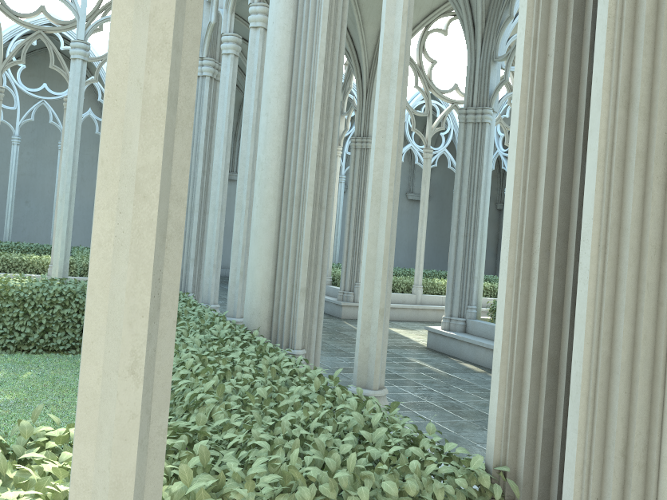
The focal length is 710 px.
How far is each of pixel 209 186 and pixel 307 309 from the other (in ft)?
16.0

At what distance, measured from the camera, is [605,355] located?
2.11 m

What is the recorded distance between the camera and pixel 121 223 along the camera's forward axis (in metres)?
1.57

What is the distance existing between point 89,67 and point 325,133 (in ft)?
70.7

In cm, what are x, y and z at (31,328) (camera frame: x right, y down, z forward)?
(-358, 93, 852)

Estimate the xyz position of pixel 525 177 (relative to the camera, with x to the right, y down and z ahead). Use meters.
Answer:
(0.68, -0.26, 2.49)

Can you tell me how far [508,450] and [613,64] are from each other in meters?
1.34

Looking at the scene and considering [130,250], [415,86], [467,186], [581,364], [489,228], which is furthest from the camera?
[489,228]

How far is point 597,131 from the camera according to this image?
212cm

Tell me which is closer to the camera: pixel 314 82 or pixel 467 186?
pixel 314 82

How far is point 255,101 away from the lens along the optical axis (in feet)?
23.9

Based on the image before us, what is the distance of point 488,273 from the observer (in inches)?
1275

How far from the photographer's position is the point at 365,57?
15622 millimetres

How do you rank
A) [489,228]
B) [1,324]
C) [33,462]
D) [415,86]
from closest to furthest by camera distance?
1. [33,462]
2. [1,324]
3. [415,86]
4. [489,228]

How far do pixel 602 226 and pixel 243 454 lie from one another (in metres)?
1.52

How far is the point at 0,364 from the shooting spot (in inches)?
303

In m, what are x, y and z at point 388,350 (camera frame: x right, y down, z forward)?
(0.88, 1.61, 11.38)

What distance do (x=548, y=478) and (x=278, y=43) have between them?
4.16 metres

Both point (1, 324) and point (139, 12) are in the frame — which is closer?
point (139, 12)

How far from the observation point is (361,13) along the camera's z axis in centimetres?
1511

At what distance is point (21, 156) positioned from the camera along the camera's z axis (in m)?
25.0

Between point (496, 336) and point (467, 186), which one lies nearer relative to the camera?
point (496, 336)

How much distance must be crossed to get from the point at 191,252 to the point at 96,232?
833 centimetres
